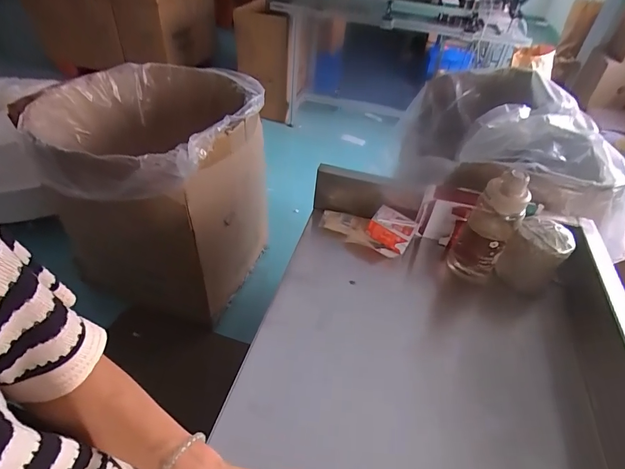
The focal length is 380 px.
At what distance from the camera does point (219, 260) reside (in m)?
1.530

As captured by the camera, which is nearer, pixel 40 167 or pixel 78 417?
pixel 78 417

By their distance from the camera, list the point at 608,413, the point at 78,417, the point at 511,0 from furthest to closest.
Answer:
1. the point at 511,0
2. the point at 608,413
3. the point at 78,417

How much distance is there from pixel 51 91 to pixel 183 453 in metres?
1.444

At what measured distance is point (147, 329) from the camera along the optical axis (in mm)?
1371

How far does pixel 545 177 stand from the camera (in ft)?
2.411

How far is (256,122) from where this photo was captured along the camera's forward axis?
1.246 metres

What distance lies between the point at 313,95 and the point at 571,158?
1.686 m

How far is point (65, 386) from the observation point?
0.333m

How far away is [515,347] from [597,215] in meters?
0.404

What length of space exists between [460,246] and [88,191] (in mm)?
982

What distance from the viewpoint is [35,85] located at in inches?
72.71

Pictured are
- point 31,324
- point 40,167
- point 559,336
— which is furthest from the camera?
point 40,167

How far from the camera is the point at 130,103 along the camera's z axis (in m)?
1.533

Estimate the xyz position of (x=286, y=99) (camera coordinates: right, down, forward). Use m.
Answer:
(-0.164, -0.865, 2.423)

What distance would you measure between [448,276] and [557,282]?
18.1 centimetres

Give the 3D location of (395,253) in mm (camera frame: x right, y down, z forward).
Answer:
(161, 37, 736)

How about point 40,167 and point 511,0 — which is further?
point 511,0

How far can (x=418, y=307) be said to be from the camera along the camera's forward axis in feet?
2.186

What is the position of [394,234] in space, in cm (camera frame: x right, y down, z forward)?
(15.7, -0.1, 72.4)

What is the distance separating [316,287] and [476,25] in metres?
1.759

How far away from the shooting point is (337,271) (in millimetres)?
695
